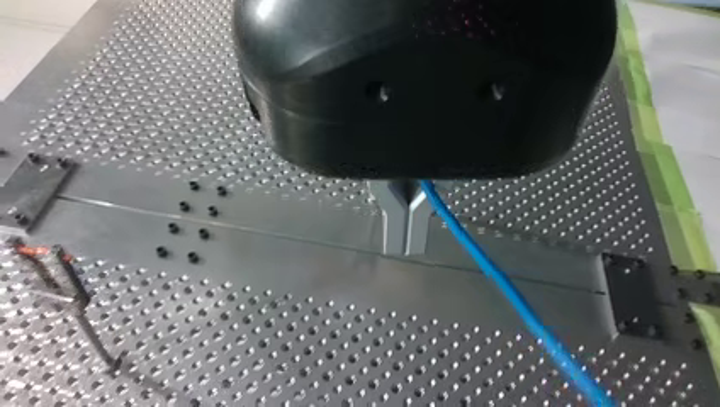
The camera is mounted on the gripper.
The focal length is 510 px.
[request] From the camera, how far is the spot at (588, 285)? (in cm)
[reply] 53.8 centimetres
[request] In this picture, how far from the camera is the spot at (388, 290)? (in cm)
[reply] 50.6 centimetres
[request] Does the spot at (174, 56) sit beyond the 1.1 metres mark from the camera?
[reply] no
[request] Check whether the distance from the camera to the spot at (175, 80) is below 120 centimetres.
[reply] yes
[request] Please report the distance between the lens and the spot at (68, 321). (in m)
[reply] 0.448 metres
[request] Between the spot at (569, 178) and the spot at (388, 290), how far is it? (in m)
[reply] 0.291 metres
